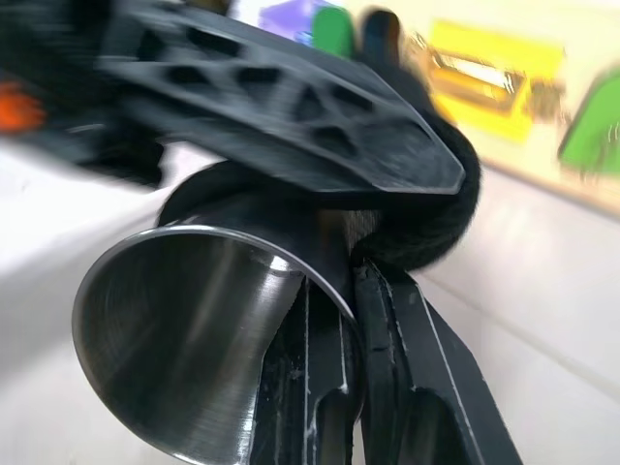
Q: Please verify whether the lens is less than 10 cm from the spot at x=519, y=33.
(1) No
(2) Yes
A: (1) No
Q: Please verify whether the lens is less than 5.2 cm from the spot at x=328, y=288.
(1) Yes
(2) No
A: (2) No
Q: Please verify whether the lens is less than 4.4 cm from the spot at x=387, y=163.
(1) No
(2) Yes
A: (1) No
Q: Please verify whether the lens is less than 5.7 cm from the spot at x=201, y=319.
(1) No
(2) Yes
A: (1) No
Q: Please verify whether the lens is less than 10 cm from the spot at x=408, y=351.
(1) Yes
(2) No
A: (1) Yes
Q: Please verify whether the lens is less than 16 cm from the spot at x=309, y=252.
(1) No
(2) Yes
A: (2) Yes
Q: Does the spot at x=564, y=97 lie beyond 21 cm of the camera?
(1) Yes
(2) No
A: (1) Yes
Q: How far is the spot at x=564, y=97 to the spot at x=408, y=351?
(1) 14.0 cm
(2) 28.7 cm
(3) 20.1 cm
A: (2) 28.7 cm
